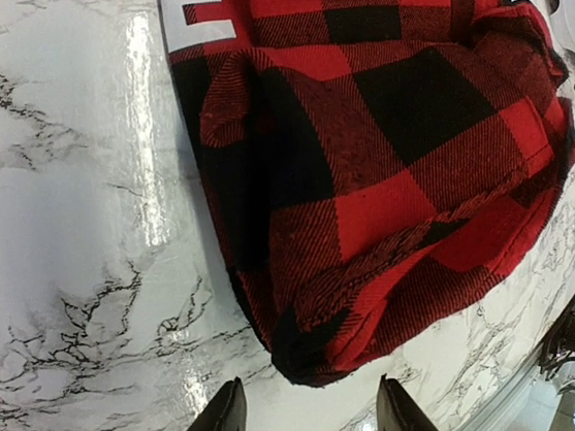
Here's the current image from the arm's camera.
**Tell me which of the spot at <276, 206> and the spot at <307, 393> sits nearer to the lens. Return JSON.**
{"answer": "spot at <276, 206>"}

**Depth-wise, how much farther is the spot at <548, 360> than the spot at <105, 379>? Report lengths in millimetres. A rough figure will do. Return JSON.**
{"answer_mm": 269}

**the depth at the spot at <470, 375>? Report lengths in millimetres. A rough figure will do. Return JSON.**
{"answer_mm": 248}

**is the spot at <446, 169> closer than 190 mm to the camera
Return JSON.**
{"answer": true}

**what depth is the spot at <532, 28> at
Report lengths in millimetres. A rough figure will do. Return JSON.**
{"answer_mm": 119}

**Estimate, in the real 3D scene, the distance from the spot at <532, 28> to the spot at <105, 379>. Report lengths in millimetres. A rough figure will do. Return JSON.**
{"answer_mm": 238}

